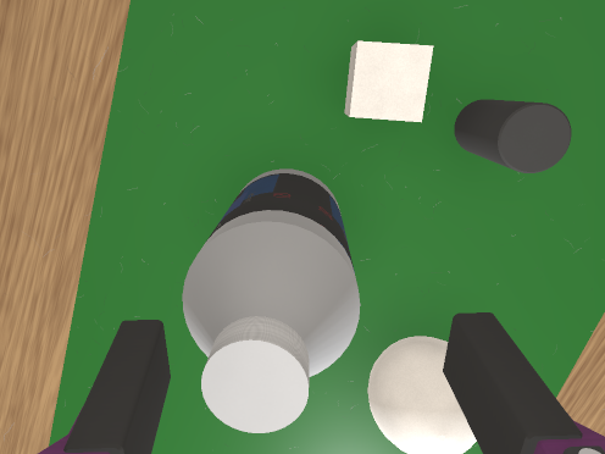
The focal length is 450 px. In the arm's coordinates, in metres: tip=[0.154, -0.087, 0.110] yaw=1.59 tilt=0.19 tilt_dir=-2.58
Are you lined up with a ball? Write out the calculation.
Ball: at (417, 400)
Spot straight below the gripper: (308, 303)
Offset right in the picture ~ 0.057 m
Offset up in the picture ~ -0.090 m
Picture right, in the arm's axes = (cos(yaw), sin(yaw)) = (cos(1.59), sin(1.59)) = (-0.019, 1.000)
Picture up, in the arm's axes = (-sin(yaw), cos(yaw)) = (-1.000, -0.019)
Move = offset right * picture right + offset up * picture up = 0.057 * (-0.019, 1.000) + (-0.090) * (-1.000, -0.019) = (0.089, 0.059) m
Goal = tip + move = (0.154, -0.087) + (0.089, 0.059) = (0.243, -0.028) m
Distance to move = sqrt(0.089**2 + 0.059**2) = 0.107 m
Lined up (within 0.02 m)? 0.107 >= 0.02, so no
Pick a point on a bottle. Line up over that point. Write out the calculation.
Bottle: at (271, 298)
Spot straight below the gripper: (308, 303)
Offset right in the picture ~ -0.012 m
Offset up in the picture ~ 0.003 m
Picture right, in the arm's axes = (cos(yaw), sin(yaw)) = (cos(1.59), sin(1.59)) = (-0.019, 1.000)
Picture up, in the arm's axes = (-sin(yaw), cos(yaw)) = (-1.000, -0.019)
Move = offset right * picture right + offset up * picture up = -0.012 * (-0.019, 1.000) + 0.003 * (-1.000, -0.019) = (-0.003, -0.012) m
Goal = tip + move = (0.154, -0.087) + (-0.003, -0.012) = (0.151, -0.099) m
Distance to move = sqrt((-0.003)**2 + (-0.012)**2) = 0.012 m
Already lined up (within 0.02 m)? 0.012 < 0.02, so yes
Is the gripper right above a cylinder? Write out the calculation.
Cylinder: at (514, 133)
Spot straight below the gripper: (308, 303)
Offset right in the picture ~ 0.087 m
Offset up in the picture ~ 0.047 m
Picture right, in the arm's axes = (cos(yaw), sin(yaw)) = (cos(1.59), sin(1.59)) = (-0.019, 1.000)
Picture up, in the arm's axes = (-sin(yaw), cos(yaw)) = (-1.000, -0.019)
Move = offset right * picture right + offset up * picture up = 0.087 * (-0.019, 1.000) + 0.047 * (-1.000, -0.019) = (-0.049, 0.086) m
Goal = tip + move = (0.154, -0.087) + (-0.049, 0.086) = (0.105, -0.001) m
Distance to move = sqrt((-0.049)**2 + 0.086**2) = 0.099 m
Lined up (within 0.02 m)? 0.099 >= 0.02, so no
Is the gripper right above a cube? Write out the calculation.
Cube: at (388, 81)
Spot straight below the gripper: (308, 303)
Offset right in the picture ~ 0.037 m
Offset up in the picture ~ 0.070 m
Picture right, in the arm's axes = (cos(yaw), sin(yaw)) = (cos(1.59), sin(1.59)) = (-0.019, 1.000)
Picture up, in the arm's axes = (-sin(yaw), cos(yaw)) = (-1.000, -0.019)
Move = offset right * picture right + offset up * picture up = 0.037 * (-0.019, 1.000) + 0.070 * (-1.000, -0.019) = (-0.071, 0.036) m
Goal = tip + move = (0.154, -0.087) + (-0.071, 0.036) = (0.083, -0.051) m
Distance to move = sqrt((-0.071)**2 + 0.036**2) = 0.080 m
Lined up (within 0.02 m)? 0.080 >= 0.02, so no
